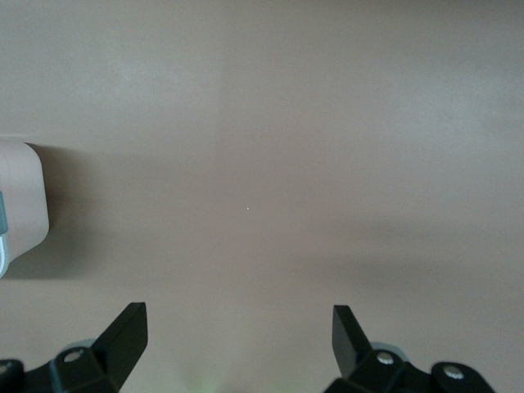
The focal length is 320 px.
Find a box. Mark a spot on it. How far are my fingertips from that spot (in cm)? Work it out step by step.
Where the fingertips would meet: pixel (243, 313), depth ≈ 16.4 cm
Box: pixel (20, 214), depth ≈ 50.0 cm
Forward = object depth - fingertip depth = 50.0 - 16.4 = 33.6 cm
Right of the fingertips ≈ -37.7 cm
Down from the fingertips ≈ -3.4 cm
Straight-line distance = sqrt(forward^2 + right^2 + down^2) = sqrt(33.6^2 + (-37.7)^2 + (-3.4)^2) = 50.6 cm
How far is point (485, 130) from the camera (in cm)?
55.9
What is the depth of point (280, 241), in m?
0.601
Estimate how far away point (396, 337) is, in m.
0.639
